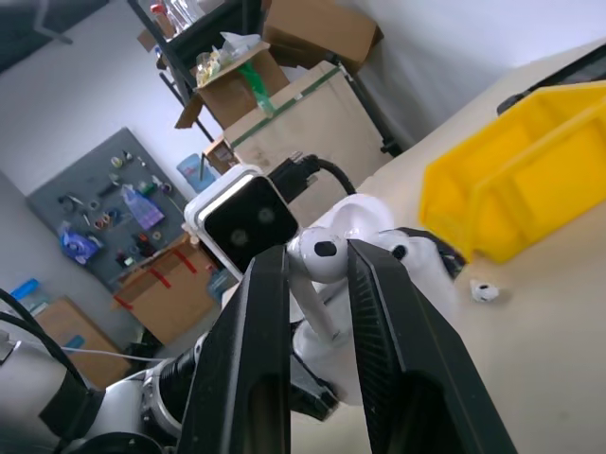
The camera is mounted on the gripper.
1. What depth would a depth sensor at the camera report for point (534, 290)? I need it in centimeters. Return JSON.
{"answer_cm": 28.7}
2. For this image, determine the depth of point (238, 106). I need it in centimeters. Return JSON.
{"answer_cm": 106.6}
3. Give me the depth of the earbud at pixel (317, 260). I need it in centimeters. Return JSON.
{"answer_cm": 10.3}
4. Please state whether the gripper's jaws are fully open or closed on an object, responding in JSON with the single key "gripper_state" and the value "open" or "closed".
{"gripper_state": "closed"}
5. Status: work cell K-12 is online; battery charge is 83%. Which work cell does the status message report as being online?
K-12
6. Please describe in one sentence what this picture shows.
A black two-fingered gripper holds a small white object above a light-coloured table, with a yellow plastic bin, white robotic equipment, cardboard boxes and a tool board around it.
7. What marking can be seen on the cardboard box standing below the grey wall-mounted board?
Strips of red tape
